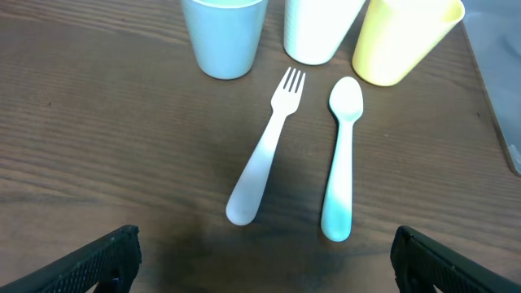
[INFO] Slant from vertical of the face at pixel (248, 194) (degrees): 87
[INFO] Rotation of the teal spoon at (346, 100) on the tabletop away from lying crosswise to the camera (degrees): 79
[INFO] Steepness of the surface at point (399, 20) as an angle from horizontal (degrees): 83
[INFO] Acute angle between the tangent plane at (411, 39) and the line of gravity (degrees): 10
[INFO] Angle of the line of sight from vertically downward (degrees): 32
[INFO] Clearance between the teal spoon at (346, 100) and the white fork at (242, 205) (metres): 0.027
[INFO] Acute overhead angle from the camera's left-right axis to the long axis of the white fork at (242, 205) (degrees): 70
